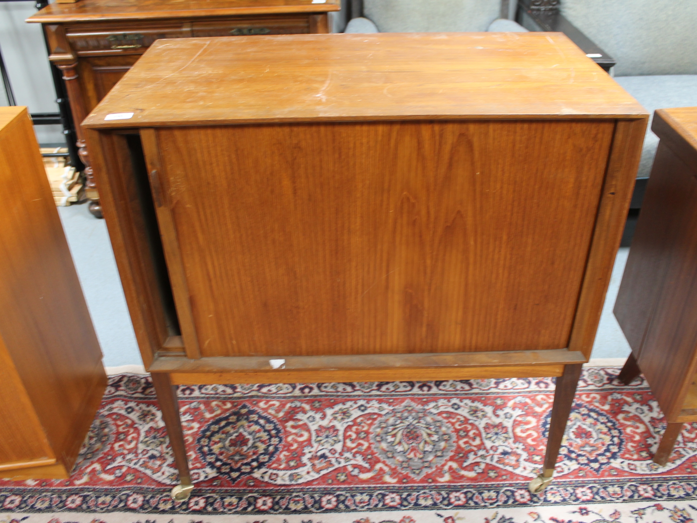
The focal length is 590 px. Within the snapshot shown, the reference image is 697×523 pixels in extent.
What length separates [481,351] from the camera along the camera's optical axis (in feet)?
3.62

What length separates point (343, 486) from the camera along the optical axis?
1358mm

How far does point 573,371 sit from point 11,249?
1126mm

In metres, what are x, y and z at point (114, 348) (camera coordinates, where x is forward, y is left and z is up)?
(1.78, 0.70, -0.26)

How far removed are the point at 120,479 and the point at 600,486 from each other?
1112 millimetres

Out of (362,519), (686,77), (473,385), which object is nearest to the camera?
(362,519)

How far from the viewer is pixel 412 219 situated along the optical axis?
95cm

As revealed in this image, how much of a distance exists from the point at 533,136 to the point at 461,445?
2.81 ft

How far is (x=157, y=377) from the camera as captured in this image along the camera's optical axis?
1.14 m

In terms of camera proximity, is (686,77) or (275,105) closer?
(275,105)

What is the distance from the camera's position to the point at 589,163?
90cm

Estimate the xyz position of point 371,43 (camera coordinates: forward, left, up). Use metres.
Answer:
(1.23, -0.05, 0.45)

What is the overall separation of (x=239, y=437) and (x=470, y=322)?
74 cm

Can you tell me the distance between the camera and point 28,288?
123cm

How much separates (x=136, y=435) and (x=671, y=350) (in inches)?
50.3

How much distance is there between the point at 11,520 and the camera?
50.9 inches

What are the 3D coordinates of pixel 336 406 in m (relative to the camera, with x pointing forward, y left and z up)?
(1.56, 0.03, -0.38)

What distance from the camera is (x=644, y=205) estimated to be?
1411mm

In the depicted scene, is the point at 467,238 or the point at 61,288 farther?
the point at 61,288

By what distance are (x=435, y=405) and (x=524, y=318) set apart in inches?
23.0

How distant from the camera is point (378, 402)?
1573 mm

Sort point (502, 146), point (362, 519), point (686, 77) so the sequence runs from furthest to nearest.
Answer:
point (686, 77)
point (362, 519)
point (502, 146)

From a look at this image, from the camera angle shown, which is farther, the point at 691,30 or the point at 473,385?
the point at 691,30
